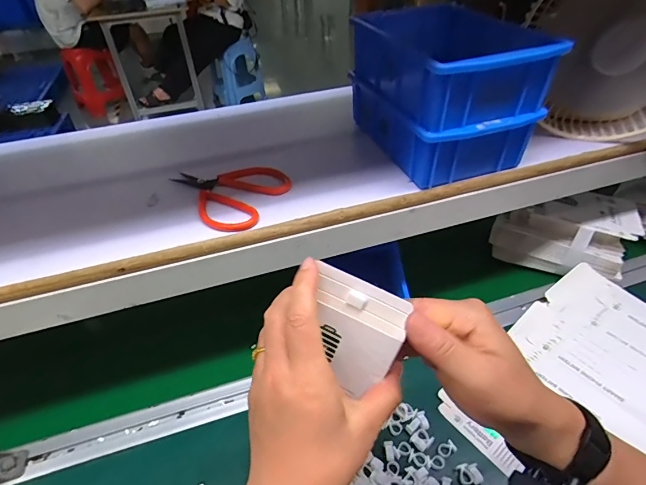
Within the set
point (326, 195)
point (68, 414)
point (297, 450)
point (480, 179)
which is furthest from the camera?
point (68, 414)

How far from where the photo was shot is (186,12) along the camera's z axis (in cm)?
232.6

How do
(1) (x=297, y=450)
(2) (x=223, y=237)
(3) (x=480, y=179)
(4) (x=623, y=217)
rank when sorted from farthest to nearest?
(4) (x=623, y=217), (3) (x=480, y=179), (2) (x=223, y=237), (1) (x=297, y=450)

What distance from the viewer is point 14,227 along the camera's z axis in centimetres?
39.5

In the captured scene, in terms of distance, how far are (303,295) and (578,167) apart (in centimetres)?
37.4

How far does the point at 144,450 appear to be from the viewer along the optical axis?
0.434m

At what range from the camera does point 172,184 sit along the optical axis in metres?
0.411

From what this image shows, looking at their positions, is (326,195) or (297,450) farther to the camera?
(326,195)

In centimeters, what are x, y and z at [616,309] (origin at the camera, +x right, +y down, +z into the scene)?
(37.3, 8.5, 49.9)

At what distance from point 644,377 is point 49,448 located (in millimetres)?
663

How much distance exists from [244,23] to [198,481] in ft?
8.889

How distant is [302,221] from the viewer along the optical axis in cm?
36.8

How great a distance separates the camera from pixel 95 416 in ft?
1.685

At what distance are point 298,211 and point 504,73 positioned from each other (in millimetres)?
237

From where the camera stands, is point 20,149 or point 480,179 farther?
point 20,149

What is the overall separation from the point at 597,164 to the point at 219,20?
8.477 ft

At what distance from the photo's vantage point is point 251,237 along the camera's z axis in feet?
1.178

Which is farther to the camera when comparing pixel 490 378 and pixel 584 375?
pixel 584 375

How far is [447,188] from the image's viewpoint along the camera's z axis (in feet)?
1.301

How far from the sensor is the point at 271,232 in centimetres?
36.3

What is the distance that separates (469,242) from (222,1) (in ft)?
7.945

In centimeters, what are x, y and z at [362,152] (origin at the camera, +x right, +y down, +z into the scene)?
(4.8, -11.0, 47.4)

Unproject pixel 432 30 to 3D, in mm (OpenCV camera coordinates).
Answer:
(129, -249, 459)
